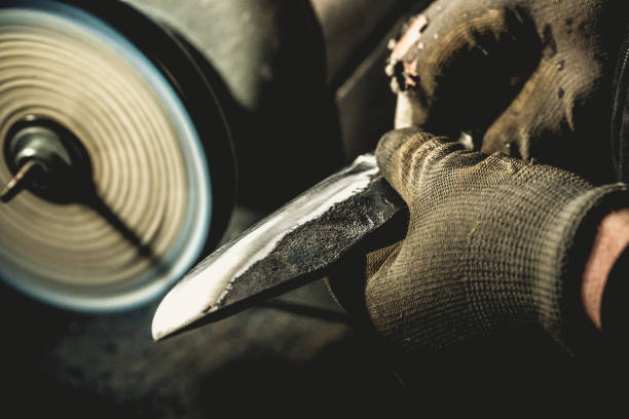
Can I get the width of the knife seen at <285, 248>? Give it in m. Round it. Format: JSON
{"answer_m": 0.04}
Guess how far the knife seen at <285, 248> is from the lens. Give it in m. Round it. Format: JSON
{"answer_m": 0.21}
